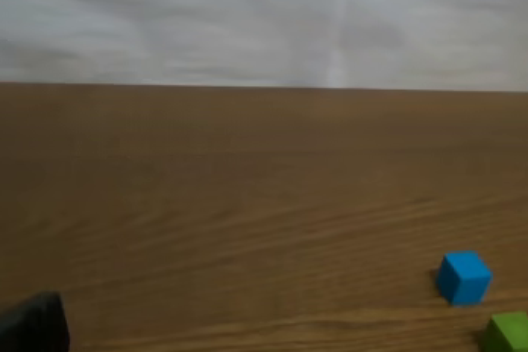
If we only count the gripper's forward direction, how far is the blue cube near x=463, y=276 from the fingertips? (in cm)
20.7
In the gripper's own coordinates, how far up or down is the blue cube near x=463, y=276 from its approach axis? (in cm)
down 16.5
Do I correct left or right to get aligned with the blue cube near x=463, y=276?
right
